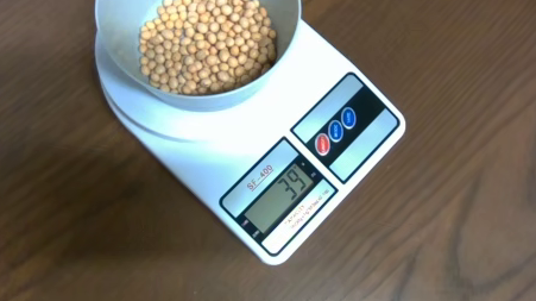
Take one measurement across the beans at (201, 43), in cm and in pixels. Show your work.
Real size ~ 9.1 cm
Edges: (138, 43), (275, 43)
Size in pixels = 275 - 138 = 137 px
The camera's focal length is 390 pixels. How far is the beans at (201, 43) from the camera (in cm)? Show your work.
Distance from the camera = focal length * real size / size in pixels = 390 * 9.1 / 137 = 25.9 cm
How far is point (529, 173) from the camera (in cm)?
30.4
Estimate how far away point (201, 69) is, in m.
0.249
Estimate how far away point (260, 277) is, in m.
0.276
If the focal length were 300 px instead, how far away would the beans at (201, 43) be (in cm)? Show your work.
Distance from the camera = focal length * real size / size in pixels = 300 * 9.1 / 137 = 19.9 cm
